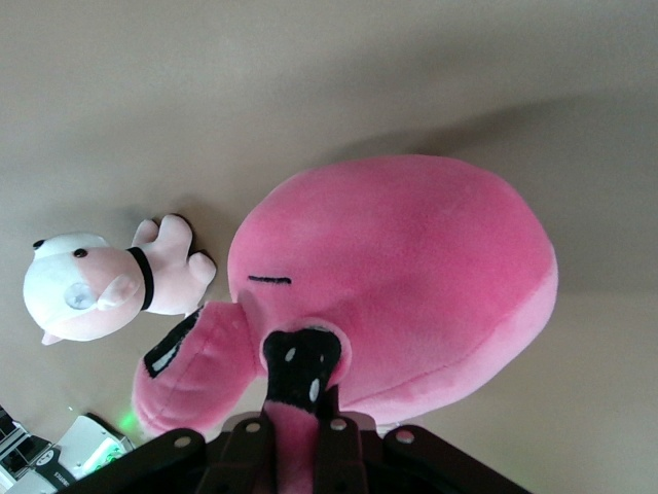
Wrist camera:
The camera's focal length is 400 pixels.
[request] The spot at (x=356, y=208) nearer to the lens than the spot at (x=204, y=134)?
A: Yes B: No
[reply] A: Yes
[request] For this photo, is the spot at (x=430, y=149) or the spot at (x=292, y=207) closer to the camera?
A: the spot at (x=430, y=149) B: the spot at (x=292, y=207)
[reply] B: the spot at (x=292, y=207)
[request] How far into the scene is the spot at (x=432, y=261), counting from the camera?
A: 7.1 centimeters B: 17.1 centimeters C: 11.0 centimeters
[reply] B: 17.1 centimeters
[request] Is it the spot at (x=181, y=432) or the spot at (x=157, y=150) that's farther from the camera?
A: the spot at (x=157, y=150) B: the spot at (x=181, y=432)
[reply] A: the spot at (x=157, y=150)
